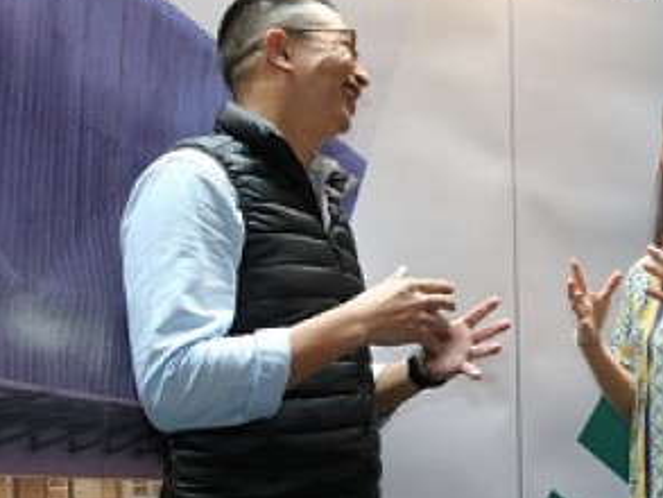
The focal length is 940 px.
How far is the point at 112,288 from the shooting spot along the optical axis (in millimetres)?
1732

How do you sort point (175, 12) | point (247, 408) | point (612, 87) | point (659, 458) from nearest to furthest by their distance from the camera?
point (247, 408) < point (659, 458) < point (175, 12) < point (612, 87)

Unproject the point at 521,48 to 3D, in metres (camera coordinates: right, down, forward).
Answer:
(0.47, -0.49, 2.29)

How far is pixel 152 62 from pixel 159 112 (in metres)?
0.10

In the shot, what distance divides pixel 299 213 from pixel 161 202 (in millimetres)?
207

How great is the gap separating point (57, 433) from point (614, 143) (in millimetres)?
1491

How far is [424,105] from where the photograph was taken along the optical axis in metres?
2.15

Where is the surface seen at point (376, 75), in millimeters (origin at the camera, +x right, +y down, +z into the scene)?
(104, -386, 2111)

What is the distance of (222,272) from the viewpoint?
1.29m

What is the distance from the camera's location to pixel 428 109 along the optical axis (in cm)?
215

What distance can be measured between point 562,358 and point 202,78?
1036 mm

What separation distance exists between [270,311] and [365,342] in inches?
6.1

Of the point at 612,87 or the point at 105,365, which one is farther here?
the point at 612,87

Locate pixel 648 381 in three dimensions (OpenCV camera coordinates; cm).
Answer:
(57, 24, 163)

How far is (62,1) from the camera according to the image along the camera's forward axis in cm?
177

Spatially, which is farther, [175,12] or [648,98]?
[648,98]

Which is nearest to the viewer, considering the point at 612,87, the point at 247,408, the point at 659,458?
the point at 247,408

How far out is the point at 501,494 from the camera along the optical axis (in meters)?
2.07

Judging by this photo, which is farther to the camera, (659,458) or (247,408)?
(659,458)

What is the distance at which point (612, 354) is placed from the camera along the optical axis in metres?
1.84

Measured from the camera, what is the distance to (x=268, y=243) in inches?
53.5

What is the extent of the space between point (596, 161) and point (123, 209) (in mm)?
1180

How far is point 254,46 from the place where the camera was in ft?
5.10
